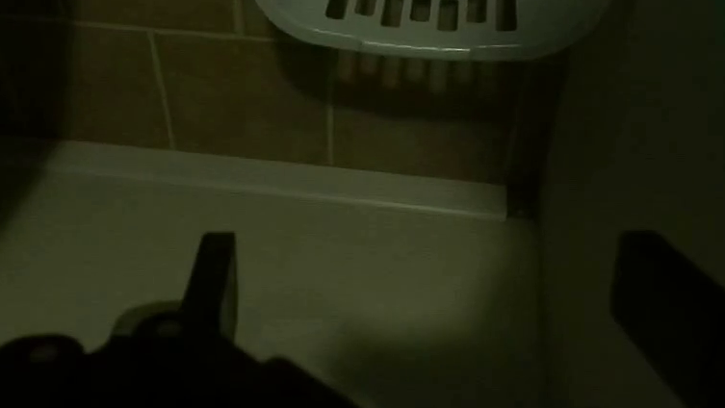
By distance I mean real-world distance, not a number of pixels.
How far apart, point to point, are point column 259, row 91 and point column 124, row 233? Round it. Answer in a sentence.
The distance is about 13 inches.
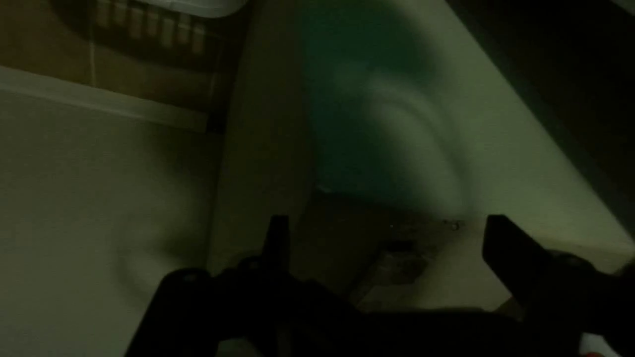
How far apart, point to point, are point column 358, row 186 and point column 93, row 111? Round it. Answer in a sentence.
The distance is about 41 inches.
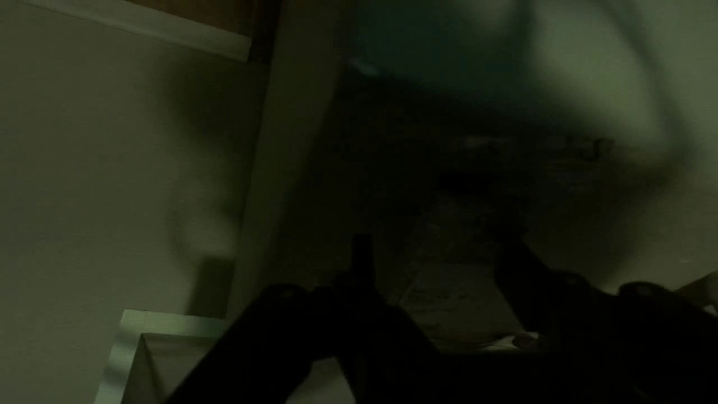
How far apart, point to point, are point column 323, row 174 and point column 370, row 35? Round it. Answer in a sentence.
The distance is about 2 inches.
